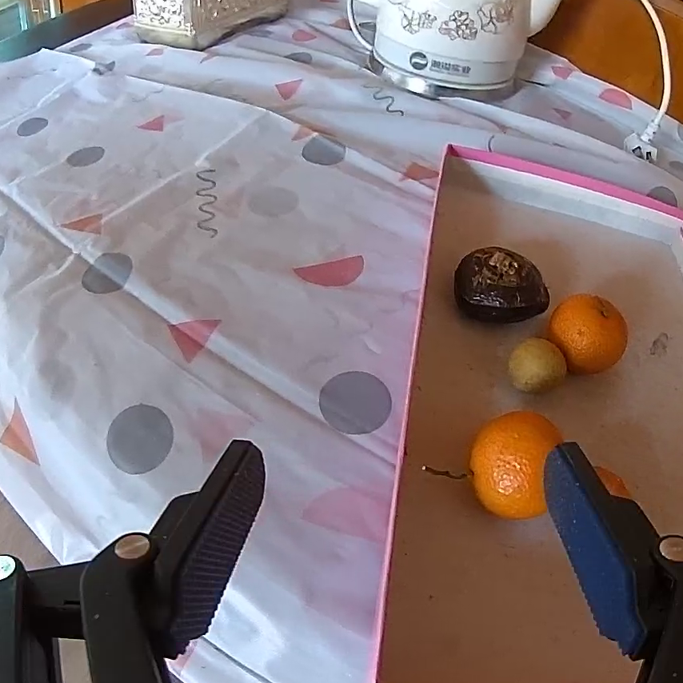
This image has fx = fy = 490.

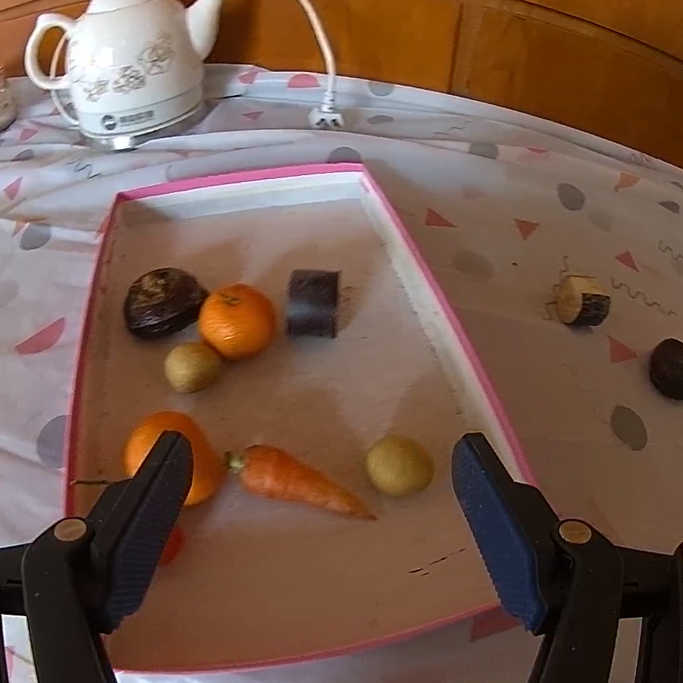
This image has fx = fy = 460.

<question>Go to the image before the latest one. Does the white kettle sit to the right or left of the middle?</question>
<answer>right</answer>
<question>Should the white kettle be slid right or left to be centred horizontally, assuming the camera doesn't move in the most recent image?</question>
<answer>right</answer>
